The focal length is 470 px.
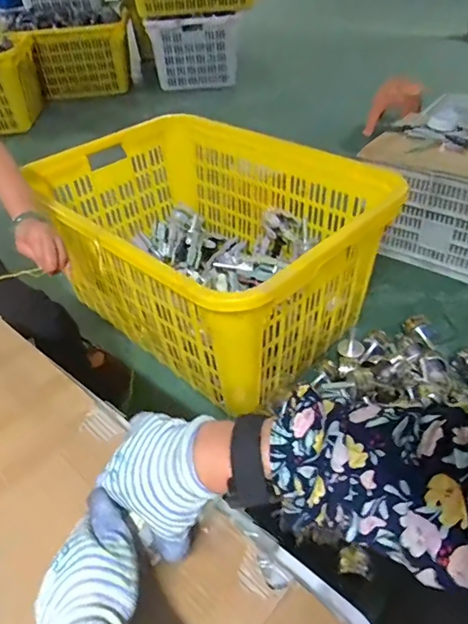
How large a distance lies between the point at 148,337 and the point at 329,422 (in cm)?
85.5

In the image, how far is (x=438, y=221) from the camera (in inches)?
59.90

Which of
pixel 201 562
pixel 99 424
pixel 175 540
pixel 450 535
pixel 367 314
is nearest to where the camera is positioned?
pixel 450 535

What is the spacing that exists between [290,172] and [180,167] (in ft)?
1.461

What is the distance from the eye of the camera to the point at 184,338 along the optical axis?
0.987m

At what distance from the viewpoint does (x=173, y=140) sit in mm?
1525

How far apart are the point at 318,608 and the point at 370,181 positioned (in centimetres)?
99.4

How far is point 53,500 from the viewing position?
0.586m

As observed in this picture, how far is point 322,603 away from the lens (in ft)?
1.364

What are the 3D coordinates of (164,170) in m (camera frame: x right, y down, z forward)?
(-0.233, -0.473, 1.570)

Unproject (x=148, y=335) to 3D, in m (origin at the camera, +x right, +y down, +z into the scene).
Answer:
(-0.204, 0.057, 1.124)

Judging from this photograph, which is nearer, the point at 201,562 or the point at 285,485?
the point at 285,485

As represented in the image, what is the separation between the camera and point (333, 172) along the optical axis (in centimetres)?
121.6

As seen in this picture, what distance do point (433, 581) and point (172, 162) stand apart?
1473 mm

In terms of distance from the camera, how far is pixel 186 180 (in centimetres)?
160.8

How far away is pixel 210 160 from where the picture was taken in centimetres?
148.6

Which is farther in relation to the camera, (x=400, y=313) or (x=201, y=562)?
(x=400, y=313)

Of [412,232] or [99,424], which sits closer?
[99,424]

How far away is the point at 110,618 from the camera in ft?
1.069

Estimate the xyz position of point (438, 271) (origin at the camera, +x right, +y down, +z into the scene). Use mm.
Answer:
(698, -139, 1600)

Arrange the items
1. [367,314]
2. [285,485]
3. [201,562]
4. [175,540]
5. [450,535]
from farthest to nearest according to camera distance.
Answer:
[367,314] → [201,562] → [175,540] → [285,485] → [450,535]

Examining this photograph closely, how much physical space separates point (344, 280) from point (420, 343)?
266 millimetres

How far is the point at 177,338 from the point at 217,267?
35.0 cm
